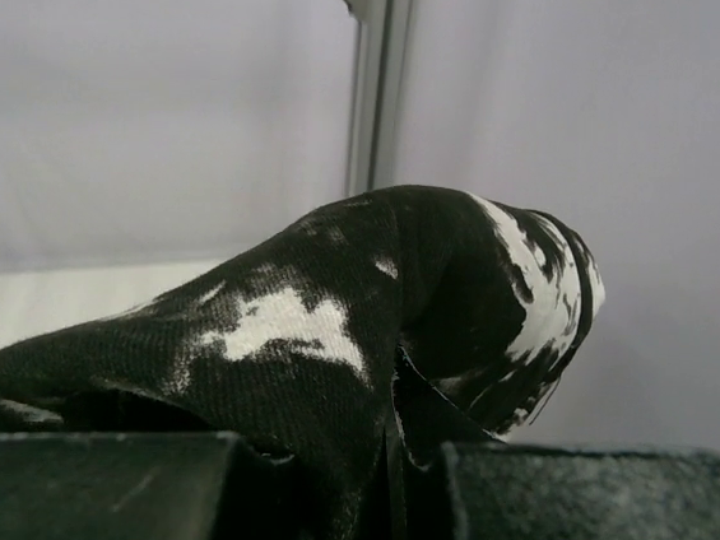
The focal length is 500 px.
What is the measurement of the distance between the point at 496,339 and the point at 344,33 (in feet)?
2.303

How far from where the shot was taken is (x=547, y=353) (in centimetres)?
18.3

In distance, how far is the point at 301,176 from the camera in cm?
85.9

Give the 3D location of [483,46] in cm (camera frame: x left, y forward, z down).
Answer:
(-12.1, 48.4, -22.0)

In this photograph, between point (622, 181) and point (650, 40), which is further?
point (622, 181)

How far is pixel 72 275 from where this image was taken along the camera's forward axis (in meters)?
0.816

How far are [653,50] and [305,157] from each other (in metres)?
0.588

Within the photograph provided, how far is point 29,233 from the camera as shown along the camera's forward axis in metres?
0.793

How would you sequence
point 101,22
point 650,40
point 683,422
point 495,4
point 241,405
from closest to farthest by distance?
point 241,405, point 650,40, point 683,422, point 495,4, point 101,22

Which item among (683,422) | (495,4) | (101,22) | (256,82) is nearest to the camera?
(683,422)

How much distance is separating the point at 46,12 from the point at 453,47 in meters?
0.523

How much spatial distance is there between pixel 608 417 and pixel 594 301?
0.277 metres

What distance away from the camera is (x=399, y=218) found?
119mm

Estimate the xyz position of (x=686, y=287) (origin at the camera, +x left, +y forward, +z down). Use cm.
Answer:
(-23.4, 34.8, 1.2)

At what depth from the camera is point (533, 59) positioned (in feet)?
1.437

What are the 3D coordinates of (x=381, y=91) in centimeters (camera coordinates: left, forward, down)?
(-2.1, 48.8, -17.6)

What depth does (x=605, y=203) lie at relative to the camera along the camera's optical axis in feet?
1.309

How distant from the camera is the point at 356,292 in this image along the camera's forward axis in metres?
0.089

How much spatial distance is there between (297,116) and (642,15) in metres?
0.556

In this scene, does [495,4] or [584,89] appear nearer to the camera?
[584,89]

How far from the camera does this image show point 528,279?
6.40 inches

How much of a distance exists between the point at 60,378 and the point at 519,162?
1.579ft

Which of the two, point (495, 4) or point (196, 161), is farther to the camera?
point (196, 161)
